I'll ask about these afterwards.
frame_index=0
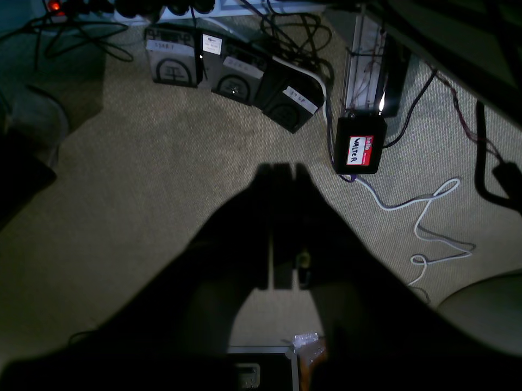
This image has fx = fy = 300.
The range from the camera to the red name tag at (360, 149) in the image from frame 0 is 652 millimeters.
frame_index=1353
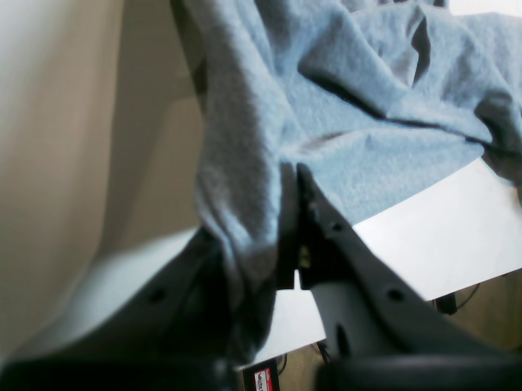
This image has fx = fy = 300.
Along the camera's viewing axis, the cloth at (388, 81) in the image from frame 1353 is 227 millimeters out.
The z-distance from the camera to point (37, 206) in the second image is 170 millimeters.
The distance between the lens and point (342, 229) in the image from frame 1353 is 85 millimeters.
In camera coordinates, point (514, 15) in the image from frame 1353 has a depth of 394 millimeters.
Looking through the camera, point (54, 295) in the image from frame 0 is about 1205 millimeters away.
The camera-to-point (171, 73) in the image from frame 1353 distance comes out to 206 millimeters.
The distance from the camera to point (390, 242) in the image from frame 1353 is 263 millimeters.
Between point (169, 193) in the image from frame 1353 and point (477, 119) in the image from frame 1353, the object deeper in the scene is point (477, 119) in the image from frame 1353.
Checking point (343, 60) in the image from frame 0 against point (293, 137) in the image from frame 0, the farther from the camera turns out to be point (293, 137) in the image from frame 0.
